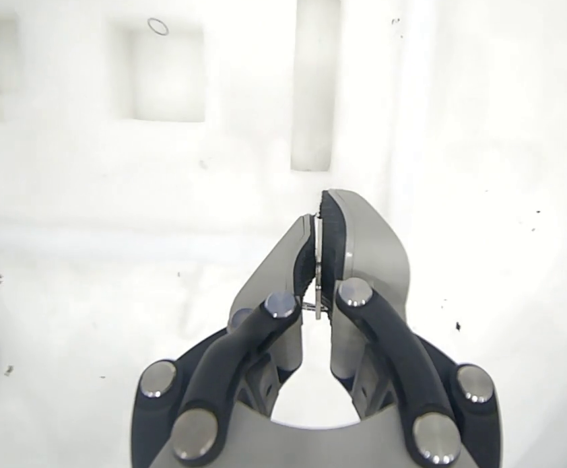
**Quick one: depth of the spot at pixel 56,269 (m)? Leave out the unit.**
0.252

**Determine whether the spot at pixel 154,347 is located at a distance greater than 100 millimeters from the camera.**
Yes

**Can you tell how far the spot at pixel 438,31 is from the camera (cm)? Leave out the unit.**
17.8

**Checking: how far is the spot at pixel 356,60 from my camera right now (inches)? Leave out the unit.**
6.5

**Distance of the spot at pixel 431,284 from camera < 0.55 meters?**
Yes

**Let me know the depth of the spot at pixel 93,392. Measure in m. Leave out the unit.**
0.287

